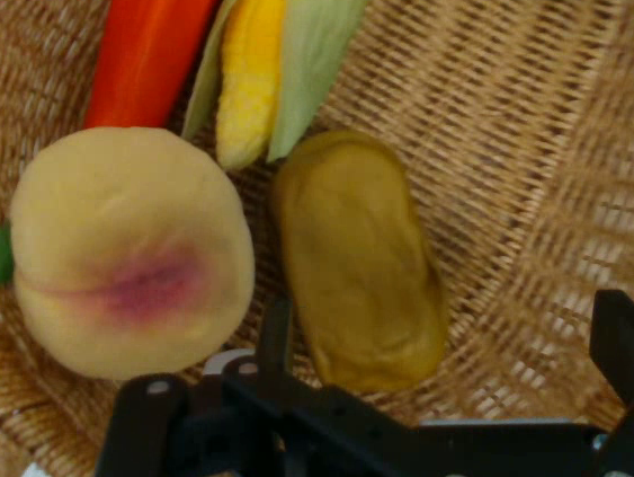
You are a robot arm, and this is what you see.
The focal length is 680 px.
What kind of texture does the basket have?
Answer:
A woven wicker texture
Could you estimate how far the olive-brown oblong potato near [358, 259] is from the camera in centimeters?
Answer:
about 24.5 centimeters
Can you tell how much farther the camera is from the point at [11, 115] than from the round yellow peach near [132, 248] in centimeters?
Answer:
about 6.1 centimeters
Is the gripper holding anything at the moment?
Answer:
No, its black jaws are open and it doesn't appear to be holding anything.
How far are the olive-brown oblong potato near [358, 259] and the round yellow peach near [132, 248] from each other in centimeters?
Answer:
about 8.4 centimeters
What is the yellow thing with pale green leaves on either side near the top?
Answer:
It is an ear of corn with its husk peeled open.
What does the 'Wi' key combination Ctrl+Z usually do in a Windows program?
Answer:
Undoes the last action
